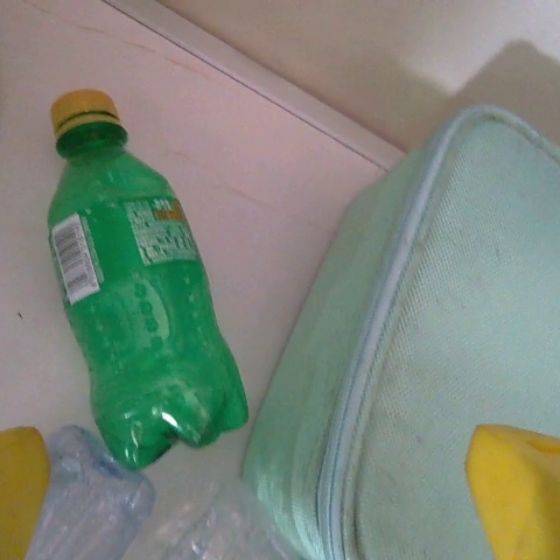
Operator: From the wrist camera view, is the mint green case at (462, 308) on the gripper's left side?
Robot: no
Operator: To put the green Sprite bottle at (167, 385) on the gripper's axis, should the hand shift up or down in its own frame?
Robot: down
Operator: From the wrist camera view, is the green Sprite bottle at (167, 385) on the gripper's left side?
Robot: yes
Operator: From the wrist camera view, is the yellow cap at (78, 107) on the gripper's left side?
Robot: yes
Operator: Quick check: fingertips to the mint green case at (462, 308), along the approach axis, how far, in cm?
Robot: approx. 8.5 cm
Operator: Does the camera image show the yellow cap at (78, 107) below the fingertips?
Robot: no
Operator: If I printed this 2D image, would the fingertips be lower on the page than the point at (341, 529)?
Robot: no
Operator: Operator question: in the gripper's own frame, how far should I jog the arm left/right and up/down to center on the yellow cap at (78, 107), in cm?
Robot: 7.8 cm to the left and 5.3 cm up
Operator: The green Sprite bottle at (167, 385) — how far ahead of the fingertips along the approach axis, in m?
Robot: approx. 0.066 m
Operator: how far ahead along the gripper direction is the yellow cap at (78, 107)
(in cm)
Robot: approx. 14.4 cm
